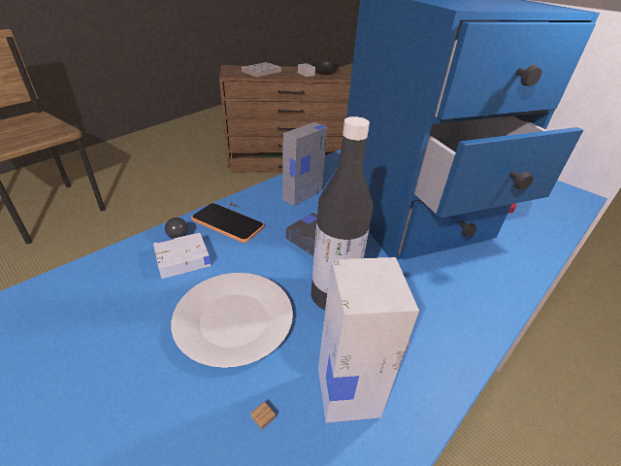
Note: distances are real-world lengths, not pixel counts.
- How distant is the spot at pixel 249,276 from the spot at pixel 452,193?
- I'd say 349 mm.
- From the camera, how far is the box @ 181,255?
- Around 643 mm.
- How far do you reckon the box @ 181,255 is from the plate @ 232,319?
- About 159 mm.
